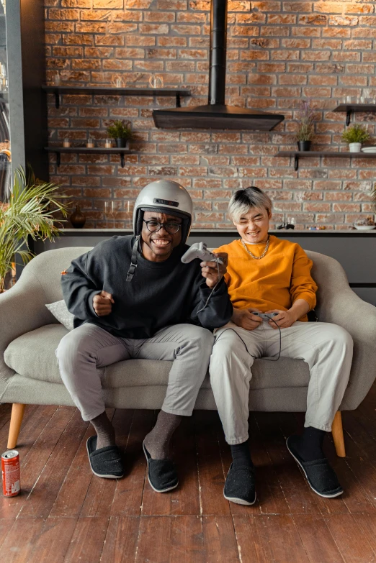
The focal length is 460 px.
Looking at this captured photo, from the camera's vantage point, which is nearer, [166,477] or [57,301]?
[166,477]

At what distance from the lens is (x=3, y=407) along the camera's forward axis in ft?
7.55

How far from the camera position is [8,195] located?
3.21m

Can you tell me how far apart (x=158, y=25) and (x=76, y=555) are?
3.57 metres

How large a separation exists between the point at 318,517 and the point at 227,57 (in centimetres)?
332

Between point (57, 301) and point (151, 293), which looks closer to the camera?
point (151, 293)

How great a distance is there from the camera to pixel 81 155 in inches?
146

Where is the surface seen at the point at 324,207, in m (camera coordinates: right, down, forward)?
(1.12, -0.61, 3.81)

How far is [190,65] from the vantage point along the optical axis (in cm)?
363

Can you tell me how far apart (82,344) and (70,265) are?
53cm

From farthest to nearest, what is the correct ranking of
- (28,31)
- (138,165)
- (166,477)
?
(138,165)
(28,31)
(166,477)

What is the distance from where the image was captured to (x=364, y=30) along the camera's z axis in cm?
363

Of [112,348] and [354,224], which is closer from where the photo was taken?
[112,348]

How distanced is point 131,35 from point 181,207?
249cm

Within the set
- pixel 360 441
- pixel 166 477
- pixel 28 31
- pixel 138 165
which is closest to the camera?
pixel 166 477

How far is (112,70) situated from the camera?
363 centimetres

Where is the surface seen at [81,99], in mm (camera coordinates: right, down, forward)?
(-833, -1429, 3645)

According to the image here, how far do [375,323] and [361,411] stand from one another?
2.45 ft

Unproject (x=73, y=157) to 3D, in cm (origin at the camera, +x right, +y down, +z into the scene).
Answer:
(-91, -99, 370)

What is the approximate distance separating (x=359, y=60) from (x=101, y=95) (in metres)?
2.05

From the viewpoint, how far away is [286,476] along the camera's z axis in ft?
5.56

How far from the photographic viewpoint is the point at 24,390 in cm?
181

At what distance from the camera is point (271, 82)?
3.67 metres
